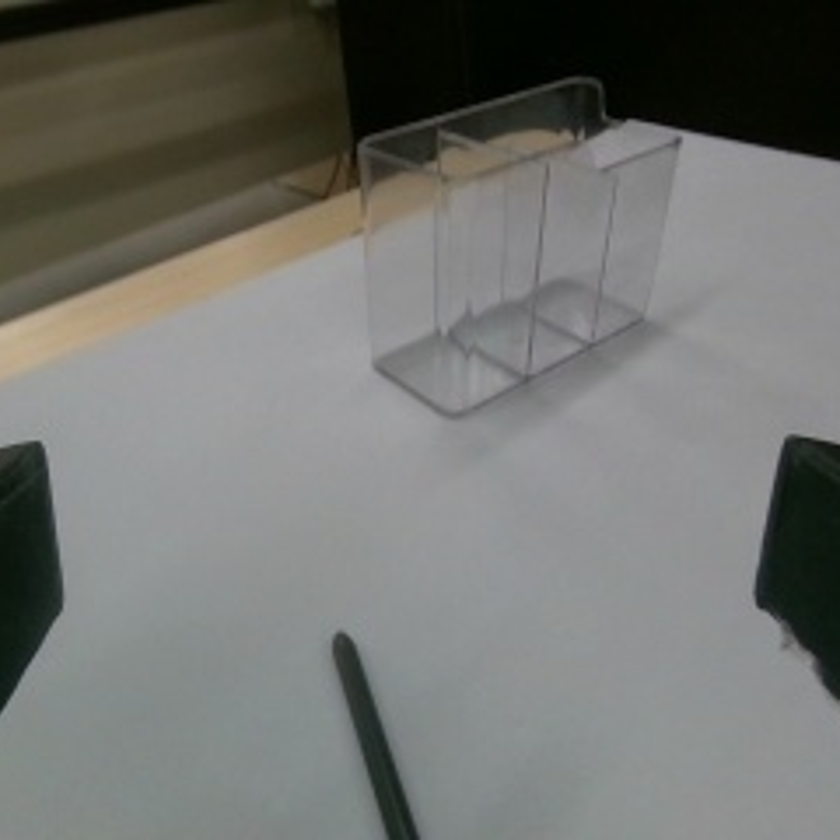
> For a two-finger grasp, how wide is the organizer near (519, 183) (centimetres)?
I'd estimate 13.4 cm.
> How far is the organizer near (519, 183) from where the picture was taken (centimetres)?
It's roughly 26.5 cm from the lens.
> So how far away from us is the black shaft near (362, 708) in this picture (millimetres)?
Estimated at 206 mm.
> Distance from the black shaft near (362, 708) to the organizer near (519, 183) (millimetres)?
181 mm or so.
